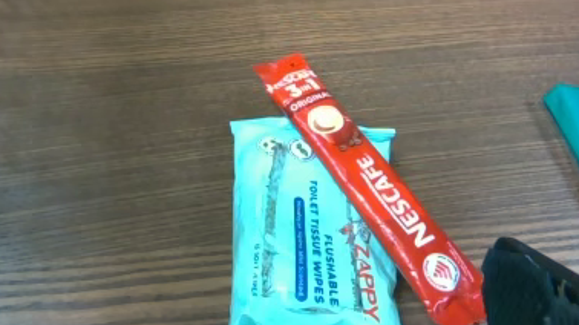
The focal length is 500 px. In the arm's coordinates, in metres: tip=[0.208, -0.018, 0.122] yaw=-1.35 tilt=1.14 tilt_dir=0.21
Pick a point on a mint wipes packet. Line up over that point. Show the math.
Mint wipes packet: pixel (314, 311)
Spot straight below the gripper: below the picture
Error right in the picture ≈ 0.036 m
Error up in the picture ≈ 0.021 m
Picture right, in the arm's axes = (cos(yaw), sin(yaw)) = (cos(-1.35), sin(-1.35)) = (0.219, -0.976)
Picture up, in the arm's axes = (-sin(yaw), cos(yaw)) = (0.976, 0.219)
Move = error right × picture right + error up × picture up = 0.036 × (0.219, -0.976) + 0.021 × (0.976, 0.219) = (0.028, -0.031) m
Target = tip + move = (0.208, -0.018) + (0.028, -0.031) = (0.236, -0.049) m
Length of the move = √(0.028² + (-0.031)²) = 0.042 m
Lined up to begin with (within 0.02 m)? 0.042 ≥ 0.02, so no
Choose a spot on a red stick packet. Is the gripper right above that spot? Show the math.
Red stick packet: pixel (444, 276)
Spot straight below the gripper: below the picture
Error right in the picture ≈ 0.090 m
Error up in the picture ≈ 0.034 m
Picture right, in the arm's axes = (cos(yaw), sin(yaw)) = (cos(-1.35), sin(-1.35)) = (0.219, -0.976)
Picture up, in the arm's axes = (-sin(yaw), cos(yaw)) = (0.976, 0.219)
Move = error right × picture right + error up × picture up = 0.090 × (0.219, -0.976) + 0.034 × (0.976, 0.219) = (0.053, -0.080) m
Target = tip + move = (0.208, -0.018) + (0.053, -0.080) = (0.261, -0.098) m
Length of the move = √(0.053² + (-0.080)²) = 0.096 m
Lined up (within 0.02 m)? 0.096 ≥ 0.02, so no
